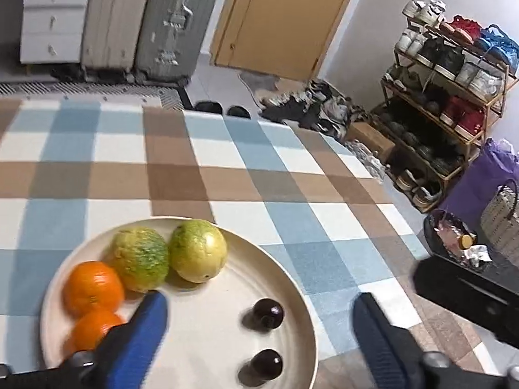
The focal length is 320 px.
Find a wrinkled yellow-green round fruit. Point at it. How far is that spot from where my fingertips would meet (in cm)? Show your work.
Where the fingertips would meet: pixel (259, 294), depth ≈ 13.1 cm
Wrinkled yellow-green round fruit: pixel (197, 248), depth ≈ 26.0 cm
Forward = object depth - fingertip depth = 26.0 - 13.1 = 12.9 cm
Right of the fingertips ≈ -5.2 cm
Down from the fingertips ≈ -0.5 cm
Straight-line distance = sqrt(forward^2 + right^2 + down^2) = sqrt(12.9^2 + (-5.2)^2 + (-0.5)^2) = 13.9 cm
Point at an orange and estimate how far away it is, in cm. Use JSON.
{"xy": [94, 285], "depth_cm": 20.4}
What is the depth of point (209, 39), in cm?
228.1
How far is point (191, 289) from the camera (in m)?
0.279
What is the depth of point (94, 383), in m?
0.069
